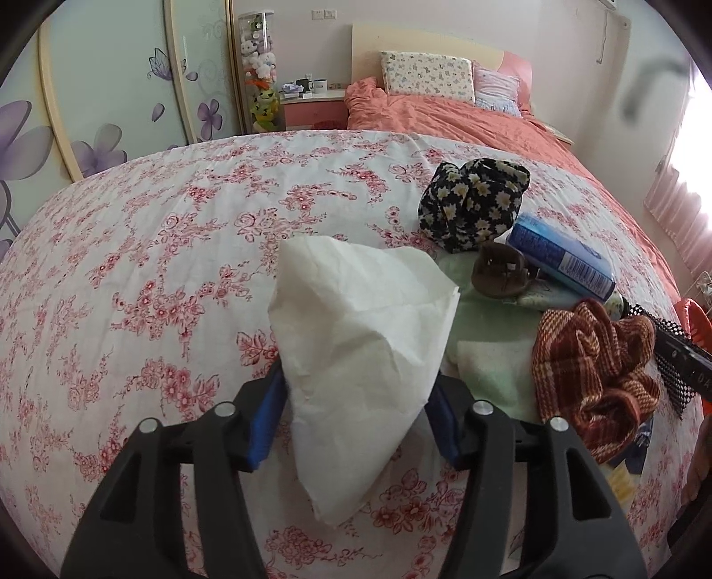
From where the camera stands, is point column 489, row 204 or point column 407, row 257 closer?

Point column 407, row 257.

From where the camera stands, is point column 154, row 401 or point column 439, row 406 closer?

Point column 439, row 406.

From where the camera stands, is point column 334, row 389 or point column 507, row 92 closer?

Point column 334, row 389.

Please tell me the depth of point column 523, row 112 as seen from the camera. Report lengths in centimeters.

150.5 cm.

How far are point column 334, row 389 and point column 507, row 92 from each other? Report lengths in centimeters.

234.6 cm.

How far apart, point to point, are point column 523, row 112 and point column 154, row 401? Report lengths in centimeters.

249.8 cm.

